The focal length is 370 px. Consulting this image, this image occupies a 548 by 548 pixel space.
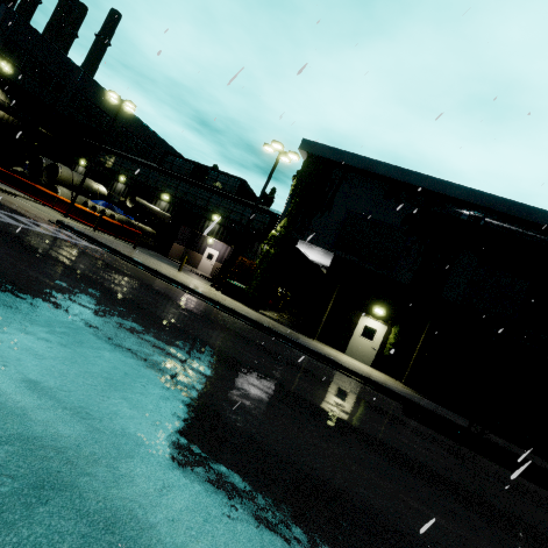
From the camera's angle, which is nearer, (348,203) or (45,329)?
(45,329)

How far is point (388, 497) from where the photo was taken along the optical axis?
591cm

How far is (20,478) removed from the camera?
121 inches

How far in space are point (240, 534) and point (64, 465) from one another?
175 cm

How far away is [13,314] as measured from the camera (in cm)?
624

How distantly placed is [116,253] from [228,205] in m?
15.9

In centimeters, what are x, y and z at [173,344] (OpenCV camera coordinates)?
(-233, 164, 873)

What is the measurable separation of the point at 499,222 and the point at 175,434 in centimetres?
1854

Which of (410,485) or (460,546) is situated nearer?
(460,546)

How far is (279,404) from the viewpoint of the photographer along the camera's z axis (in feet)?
26.2

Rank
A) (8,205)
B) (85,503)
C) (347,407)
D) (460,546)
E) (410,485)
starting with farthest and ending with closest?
(8,205)
(347,407)
(410,485)
(460,546)
(85,503)

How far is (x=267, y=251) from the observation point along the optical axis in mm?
22470

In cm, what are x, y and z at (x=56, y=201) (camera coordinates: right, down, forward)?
(-1710, -571, 2913)

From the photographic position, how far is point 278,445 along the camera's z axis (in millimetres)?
5964

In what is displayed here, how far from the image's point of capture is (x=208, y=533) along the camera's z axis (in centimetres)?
344

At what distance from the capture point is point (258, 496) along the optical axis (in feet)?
14.3

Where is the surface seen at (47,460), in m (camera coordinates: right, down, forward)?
(-2.05, 1.68, 3.41)

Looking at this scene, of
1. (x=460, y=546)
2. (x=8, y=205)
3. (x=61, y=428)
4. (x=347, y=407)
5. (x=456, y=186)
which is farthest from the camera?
(x=8, y=205)

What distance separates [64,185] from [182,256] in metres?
12.1

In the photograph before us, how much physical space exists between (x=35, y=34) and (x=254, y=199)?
2721 centimetres

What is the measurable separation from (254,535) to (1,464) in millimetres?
2341

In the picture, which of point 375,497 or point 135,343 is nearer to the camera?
point 375,497

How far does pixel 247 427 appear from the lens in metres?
6.07
